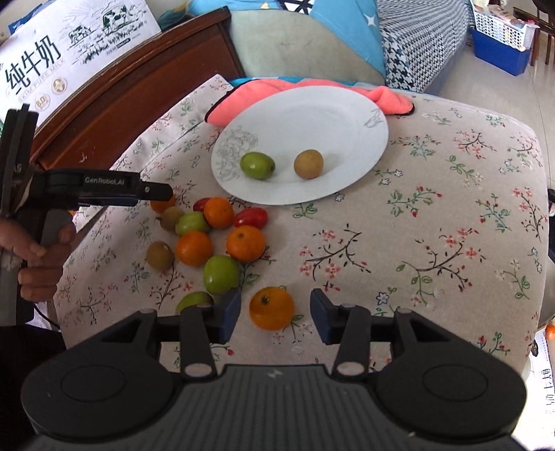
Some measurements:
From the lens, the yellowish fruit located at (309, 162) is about 9.0 inches away.
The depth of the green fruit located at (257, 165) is 9.7 inches.
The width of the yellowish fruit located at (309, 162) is 1.1 inches.
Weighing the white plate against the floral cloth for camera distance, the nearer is the floral cloth.
